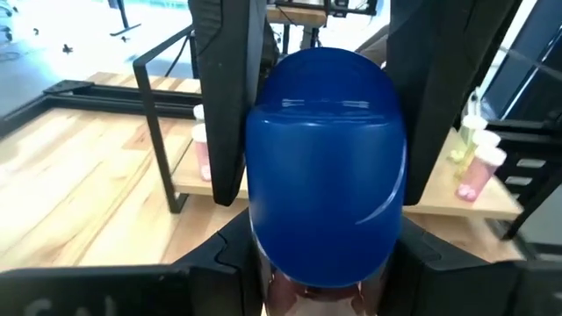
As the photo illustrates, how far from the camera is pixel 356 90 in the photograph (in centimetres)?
6.9

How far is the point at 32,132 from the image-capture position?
454 mm

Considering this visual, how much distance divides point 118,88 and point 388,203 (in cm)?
63.1

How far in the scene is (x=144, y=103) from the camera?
251 millimetres

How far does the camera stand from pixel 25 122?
472mm

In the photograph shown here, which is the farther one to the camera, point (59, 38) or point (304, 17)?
point (59, 38)

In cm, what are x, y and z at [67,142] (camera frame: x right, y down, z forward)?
(-33.6, -2.8, 43.7)

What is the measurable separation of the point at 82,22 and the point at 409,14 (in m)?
4.662

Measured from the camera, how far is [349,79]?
2.80 inches

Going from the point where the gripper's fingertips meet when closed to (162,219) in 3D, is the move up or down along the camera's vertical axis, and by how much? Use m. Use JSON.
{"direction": "down", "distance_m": 0.050}

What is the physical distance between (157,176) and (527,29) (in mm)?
2883

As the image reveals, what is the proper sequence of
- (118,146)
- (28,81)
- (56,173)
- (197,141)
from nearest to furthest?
(197,141) < (56,173) < (118,146) < (28,81)

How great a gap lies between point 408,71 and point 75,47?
4013 mm

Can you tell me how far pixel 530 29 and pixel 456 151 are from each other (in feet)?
8.426

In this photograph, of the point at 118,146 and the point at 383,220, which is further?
the point at 118,146

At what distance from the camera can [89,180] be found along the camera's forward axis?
1.227 ft

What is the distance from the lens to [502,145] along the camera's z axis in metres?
0.508

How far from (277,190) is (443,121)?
0.045 metres

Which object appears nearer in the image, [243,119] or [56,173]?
[243,119]

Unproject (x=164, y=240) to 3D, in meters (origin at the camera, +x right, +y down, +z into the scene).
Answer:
(-0.129, 0.087, 0.307)

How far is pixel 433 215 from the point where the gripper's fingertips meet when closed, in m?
0.320

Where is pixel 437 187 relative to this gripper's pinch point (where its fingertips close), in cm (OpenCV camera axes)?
(17.4, 1.3, 23.0)

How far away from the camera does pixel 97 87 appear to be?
55.9 centimetres

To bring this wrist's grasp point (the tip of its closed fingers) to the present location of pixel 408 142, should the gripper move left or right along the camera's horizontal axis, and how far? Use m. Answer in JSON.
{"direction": "right", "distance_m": 0.022}

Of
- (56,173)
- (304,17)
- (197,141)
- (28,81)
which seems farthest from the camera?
(28,81)

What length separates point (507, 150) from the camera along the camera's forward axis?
511mm

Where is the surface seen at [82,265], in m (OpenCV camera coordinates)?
(-0.198, 0.103, 0.277)
